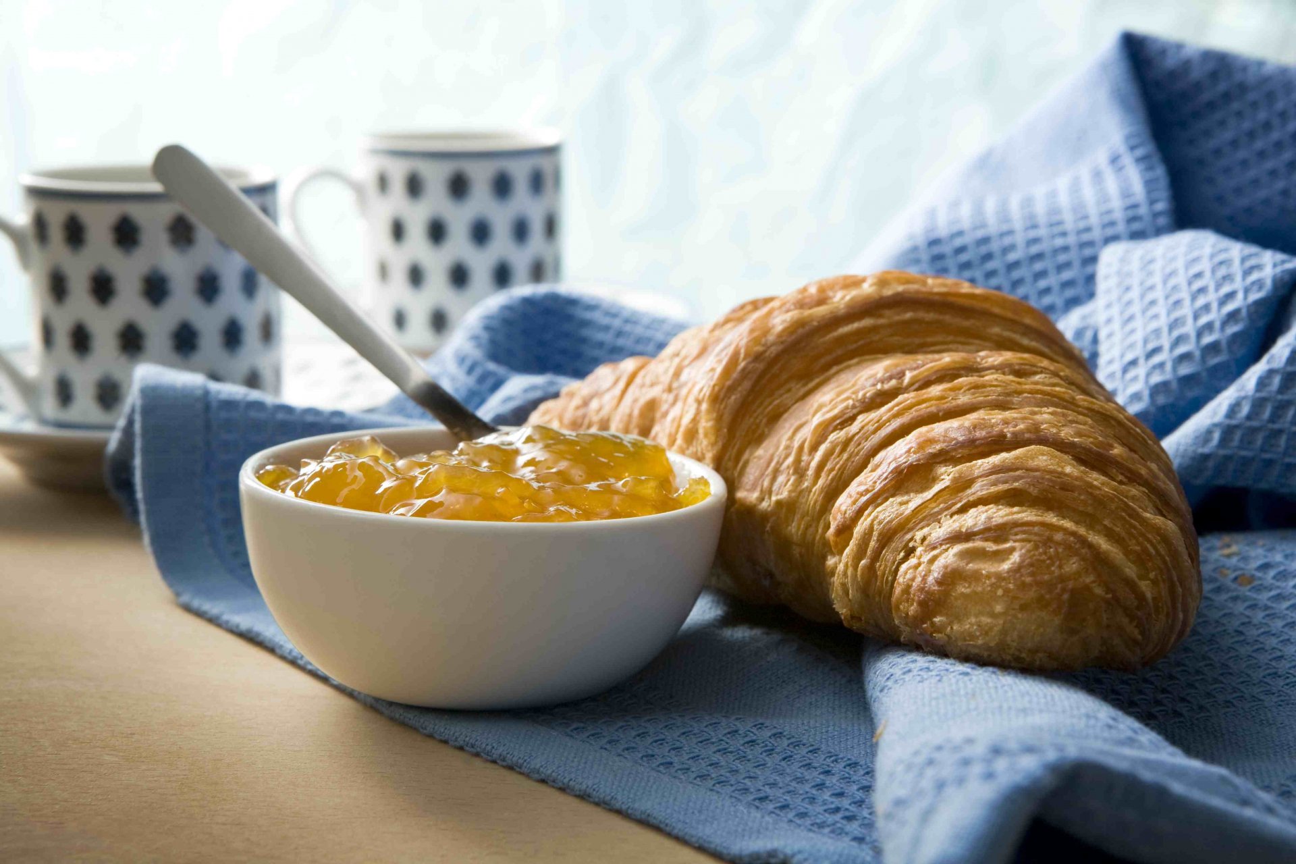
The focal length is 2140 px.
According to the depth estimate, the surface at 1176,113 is 64.0 cm from the camera.
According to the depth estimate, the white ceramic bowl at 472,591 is 40.3 cm from the camera.
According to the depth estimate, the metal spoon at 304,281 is 48.5 cm from the camera.
